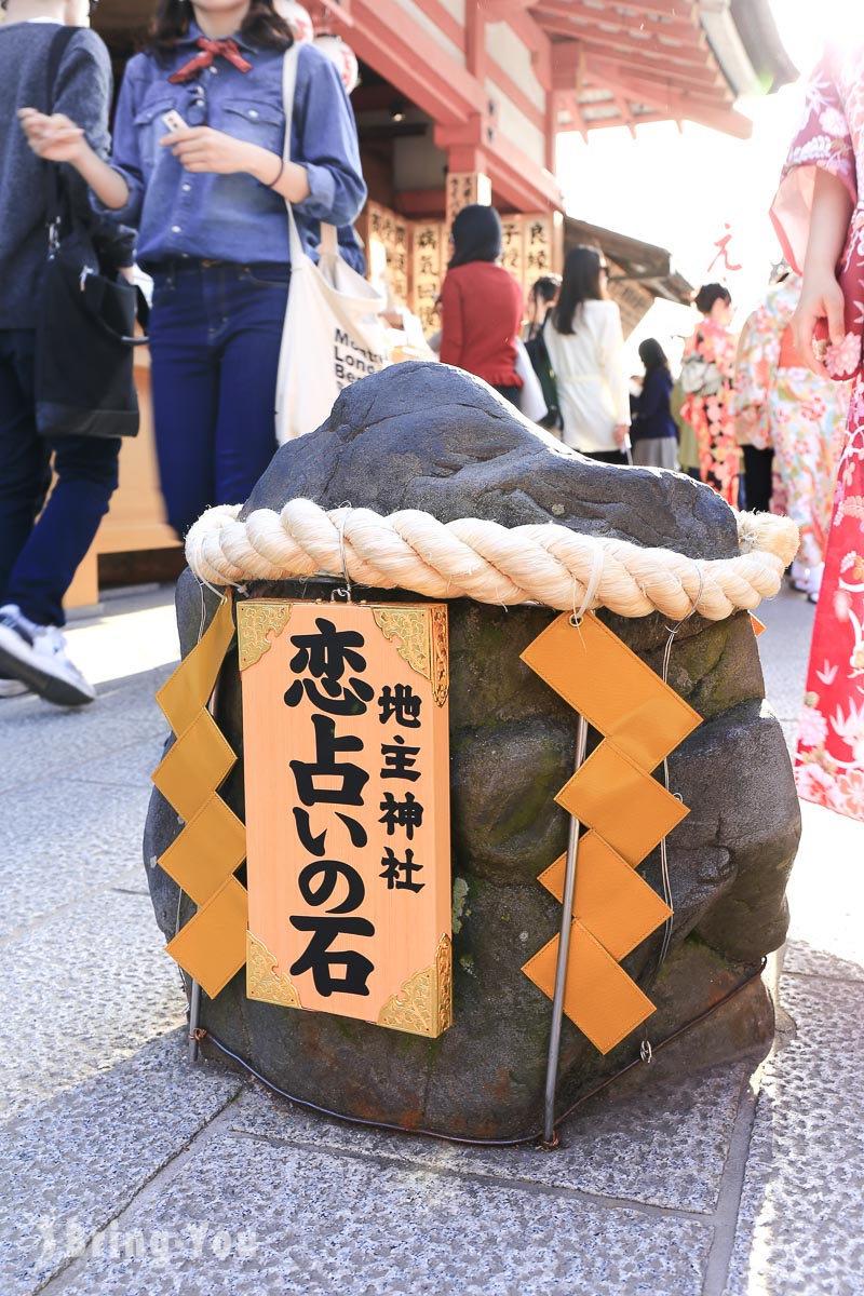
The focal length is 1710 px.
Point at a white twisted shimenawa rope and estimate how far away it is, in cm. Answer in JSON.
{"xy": [487, 562], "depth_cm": 132.8}
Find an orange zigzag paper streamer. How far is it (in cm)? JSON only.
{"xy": [608, 819], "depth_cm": 138.6}
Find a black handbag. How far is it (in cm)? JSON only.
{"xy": [82, 323], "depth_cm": 278.8}
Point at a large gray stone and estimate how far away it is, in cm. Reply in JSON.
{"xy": [524, 773], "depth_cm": 138.5}
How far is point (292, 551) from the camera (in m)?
1.382
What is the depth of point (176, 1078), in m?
1.518
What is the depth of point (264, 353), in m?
2.545
